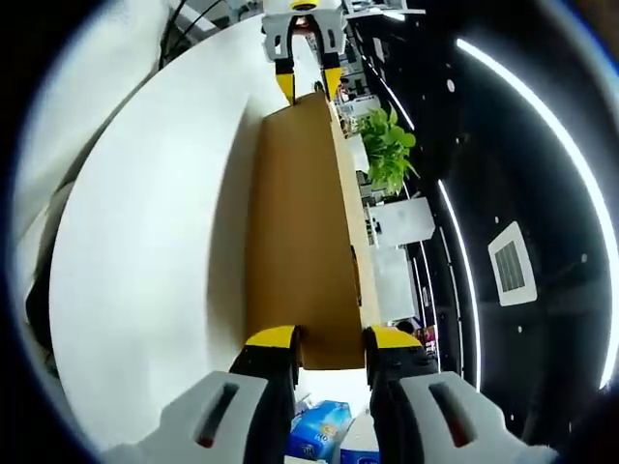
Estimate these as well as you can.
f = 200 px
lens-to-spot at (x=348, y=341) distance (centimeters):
11
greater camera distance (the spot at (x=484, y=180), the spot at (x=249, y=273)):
spot at (x=484, y=180)
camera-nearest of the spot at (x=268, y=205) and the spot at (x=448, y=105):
spot at (x=268, y=205)
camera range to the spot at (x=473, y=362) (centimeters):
295
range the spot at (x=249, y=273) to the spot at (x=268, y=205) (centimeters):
6
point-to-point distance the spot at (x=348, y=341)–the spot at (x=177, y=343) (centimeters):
10
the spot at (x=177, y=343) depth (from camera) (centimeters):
8
